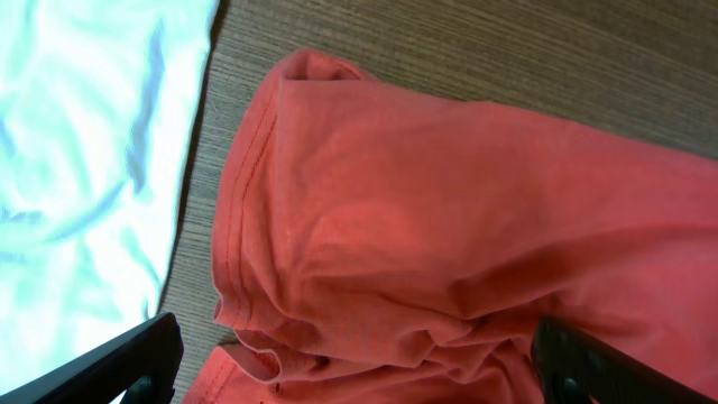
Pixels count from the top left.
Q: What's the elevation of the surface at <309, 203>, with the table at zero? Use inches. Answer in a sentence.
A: Its height is 0.0 inches.
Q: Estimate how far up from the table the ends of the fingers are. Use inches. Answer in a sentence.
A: The tips are 3.6 inches up.
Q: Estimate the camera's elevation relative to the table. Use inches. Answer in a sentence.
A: It's 7.2 inches up.
